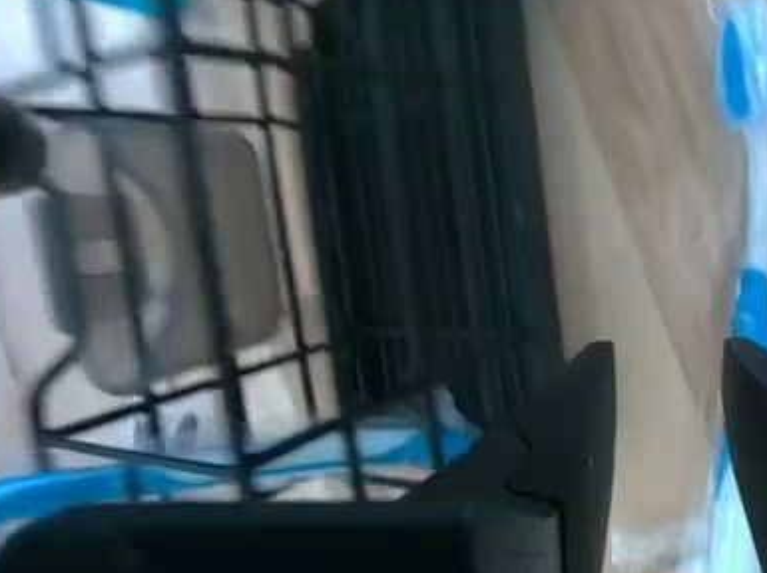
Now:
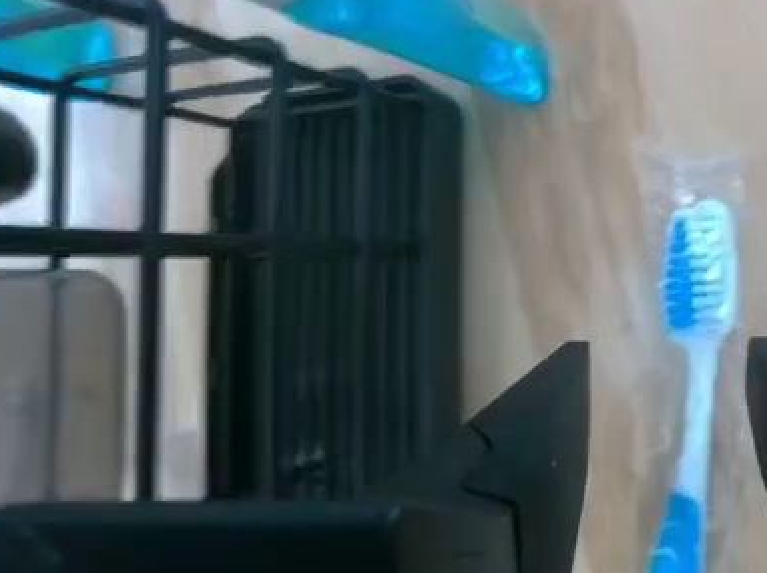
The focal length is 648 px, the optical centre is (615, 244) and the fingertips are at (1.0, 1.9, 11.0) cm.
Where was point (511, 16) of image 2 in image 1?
out of view
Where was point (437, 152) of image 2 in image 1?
out of view
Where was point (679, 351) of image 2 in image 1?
[738, 137]
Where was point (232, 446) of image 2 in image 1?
[354, 293]
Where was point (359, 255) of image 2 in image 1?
[445, 95]
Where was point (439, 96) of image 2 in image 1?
out of view
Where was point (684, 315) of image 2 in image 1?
[741, 104]
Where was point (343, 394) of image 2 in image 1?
[445, 225]
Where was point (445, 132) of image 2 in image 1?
out of view
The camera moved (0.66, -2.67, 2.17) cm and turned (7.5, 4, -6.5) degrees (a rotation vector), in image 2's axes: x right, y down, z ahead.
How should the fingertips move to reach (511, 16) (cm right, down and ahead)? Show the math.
Same point in image 1: out of view, so can't triangulate
Depth ≈ 15.6 cm
Right of the camera = (x − centre x) × depth ÷ focal length = (511 − 615) × 15.6 ÷ 648 = -2.5 cm
Down from the camera = (y − centre y) × depth ÷ focal length = (16 − 244) × 15.6 ÷ 648 = -5.5 cm
From the fingertips = (right, down, depth) − fingertips = (-2.5, -5.5, 15.6) − (1.0, 1.9, 11.0) = (-3.5, -7.4, 4.6) cm
Would the fingertips close on that exact spot? no
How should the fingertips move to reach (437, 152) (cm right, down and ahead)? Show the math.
Same point in image 1: out of view, so can't triangulate
Depth ≈ 16.4 cm
Right of the camera = (x − centre x) × depth ÷ focal length = (437 − 615) × 16.4 ÷ 648 = -4.5 cm
Down from the camera = (y − centre y) × depth ÷ focal length = (152 − 244) × 16.4 ÷ 648 = -2.3 cm
From the fingertips = (right, down, depth) − fingertips = (-4.5, -2.3, 16.4) − (1.0, 1.9, 11.0) = (-5.5, -4.2, 5.4) cm
Would the fingertips close on that exact spot? no
